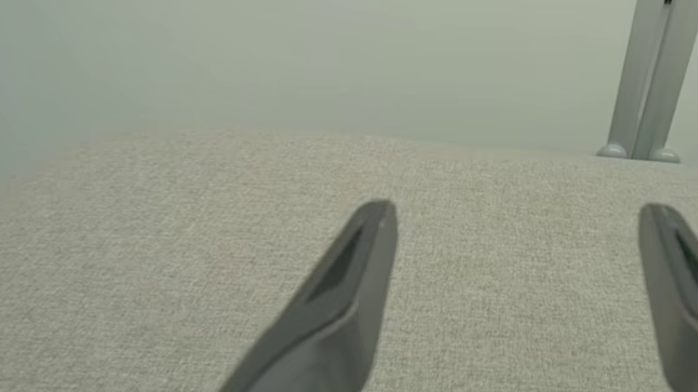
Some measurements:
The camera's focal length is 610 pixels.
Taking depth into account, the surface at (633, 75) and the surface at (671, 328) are 69 cm apart.
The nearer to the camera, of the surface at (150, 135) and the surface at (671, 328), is the surface at (671, 328).
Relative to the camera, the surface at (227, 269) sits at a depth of 33 cm.
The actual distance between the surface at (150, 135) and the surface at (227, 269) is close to 20 cm.
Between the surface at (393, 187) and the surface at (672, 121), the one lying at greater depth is the surface at (672, 121).
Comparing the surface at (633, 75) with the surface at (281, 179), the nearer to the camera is the surface at (281, 179).
